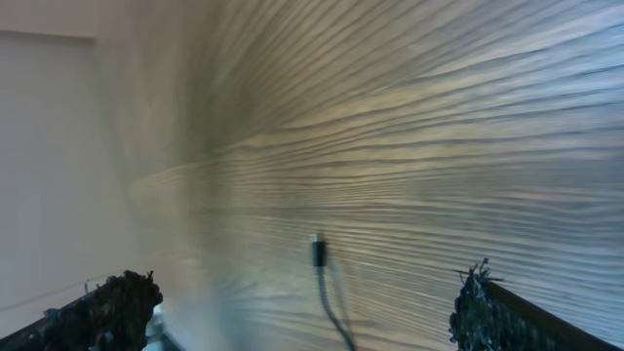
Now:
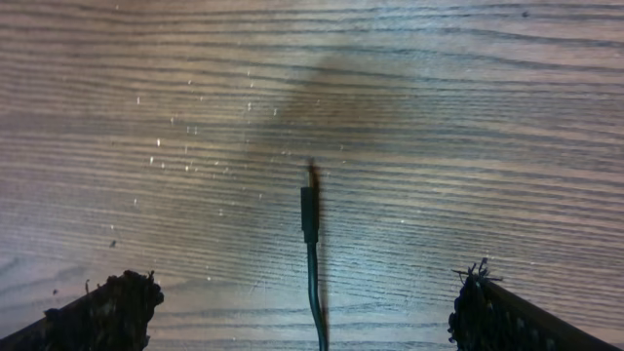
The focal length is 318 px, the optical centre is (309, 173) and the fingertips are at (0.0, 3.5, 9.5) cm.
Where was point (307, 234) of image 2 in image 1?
[317, 270]
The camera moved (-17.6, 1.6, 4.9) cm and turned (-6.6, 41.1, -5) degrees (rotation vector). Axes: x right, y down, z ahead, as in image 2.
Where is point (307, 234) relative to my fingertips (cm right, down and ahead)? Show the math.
Same point in image 1: (317, 270)
Lens distortion: small
Corrected for the turn = (317, 270) rotated by (6.6, -41.1, 5) degrees = (39, 241)
Parallax in x = 39 − 307 = -268 px
Pixels from centre = 39 − 309 = -270 px
Depth = (focal length × move right − pixels from centre × move ahead) / parallax = (318 × (-17.6) − (-270) × 4.9) / (-268) = (-5596.8 − (-1323)) / (-268) = -4273.8 / (-268) = 15.9 cm
Right of the camera = (x − centre x) × depth / focal length = (307 − 309) × 15.9 / 318 = -0.1 cm
Down from the camera = (y − centre y) × depth / focal length = (234 − 173) × 15.9 / 318 = 3.0 cm
From the fingertips = (right, down, depth) − fingertips = (-0.1, 3.0, 15.9) − (0.0, 3.5, 9.5) = (-0.1, -0.5, 6.4) cm
If I closed now, would that point be between the fingertips? no
